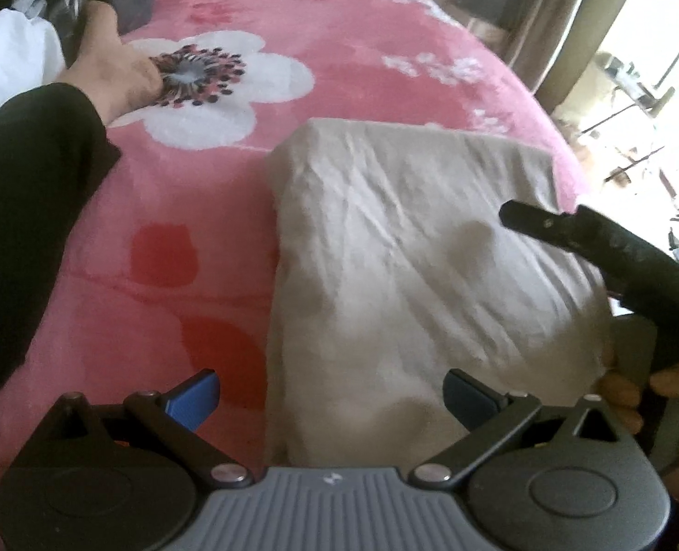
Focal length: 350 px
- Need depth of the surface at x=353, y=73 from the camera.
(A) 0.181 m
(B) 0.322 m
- (B)
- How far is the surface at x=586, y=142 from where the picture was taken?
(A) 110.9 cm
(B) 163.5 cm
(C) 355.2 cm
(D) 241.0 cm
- (B)
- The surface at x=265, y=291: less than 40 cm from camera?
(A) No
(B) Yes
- (B)
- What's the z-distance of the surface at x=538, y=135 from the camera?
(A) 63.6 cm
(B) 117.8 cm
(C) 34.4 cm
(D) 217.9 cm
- (C)
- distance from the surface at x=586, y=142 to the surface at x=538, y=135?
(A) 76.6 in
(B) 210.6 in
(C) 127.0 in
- (A)
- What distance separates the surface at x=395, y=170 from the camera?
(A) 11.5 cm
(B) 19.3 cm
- (B)
